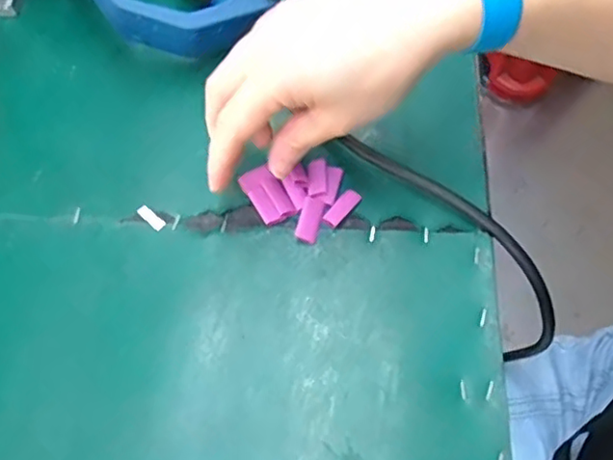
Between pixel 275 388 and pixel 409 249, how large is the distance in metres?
0.108

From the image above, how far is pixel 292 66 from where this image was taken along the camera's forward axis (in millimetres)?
300

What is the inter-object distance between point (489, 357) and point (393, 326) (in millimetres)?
52

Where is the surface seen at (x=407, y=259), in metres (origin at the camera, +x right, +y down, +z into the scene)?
(0.057, 0.017, 0.359)

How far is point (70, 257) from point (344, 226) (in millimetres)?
161

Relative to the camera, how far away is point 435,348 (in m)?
0.338

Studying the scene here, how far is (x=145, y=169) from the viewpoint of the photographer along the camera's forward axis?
389 millimetres

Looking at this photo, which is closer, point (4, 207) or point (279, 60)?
point (279, 60)

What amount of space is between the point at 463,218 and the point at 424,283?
1.75 inches

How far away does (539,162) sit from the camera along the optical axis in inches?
45.84

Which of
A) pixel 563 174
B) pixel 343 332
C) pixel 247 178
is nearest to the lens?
pixel 343 332

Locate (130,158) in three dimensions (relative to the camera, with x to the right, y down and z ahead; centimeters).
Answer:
(-11.0, -4.5, 39.3)

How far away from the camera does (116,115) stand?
1.336 feet

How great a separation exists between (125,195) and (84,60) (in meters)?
0.111

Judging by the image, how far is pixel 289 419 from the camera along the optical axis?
1.057 ft

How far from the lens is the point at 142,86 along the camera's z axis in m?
0.413

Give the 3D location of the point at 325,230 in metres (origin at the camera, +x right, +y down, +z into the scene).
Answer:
(0.011, 0.001, 0.366)

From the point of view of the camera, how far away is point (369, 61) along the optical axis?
292 mm

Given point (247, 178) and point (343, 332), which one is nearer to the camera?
point (343, 332)

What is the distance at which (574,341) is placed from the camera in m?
0.520

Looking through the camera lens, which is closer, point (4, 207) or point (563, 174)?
point (4, 207)

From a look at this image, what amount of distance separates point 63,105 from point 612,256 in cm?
105.3

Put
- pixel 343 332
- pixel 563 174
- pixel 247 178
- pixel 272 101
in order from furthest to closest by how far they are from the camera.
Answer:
pixel 563 174 → pixel 247 178 → pixel 343 332 → pixel 272 101
